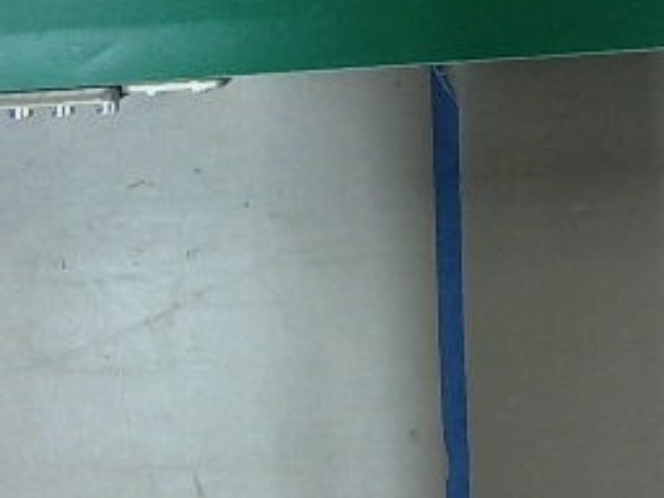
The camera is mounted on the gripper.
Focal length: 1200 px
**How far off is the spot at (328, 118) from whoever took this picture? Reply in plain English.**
45.9 cm, roughly.

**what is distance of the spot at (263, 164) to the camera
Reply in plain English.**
I'd estimate 46.4 cm.

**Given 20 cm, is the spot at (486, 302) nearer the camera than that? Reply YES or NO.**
NO.

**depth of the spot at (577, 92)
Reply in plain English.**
Its depth is about 45.4 cm.

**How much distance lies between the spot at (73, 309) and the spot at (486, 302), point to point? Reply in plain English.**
Best guess: 16.2 cm.

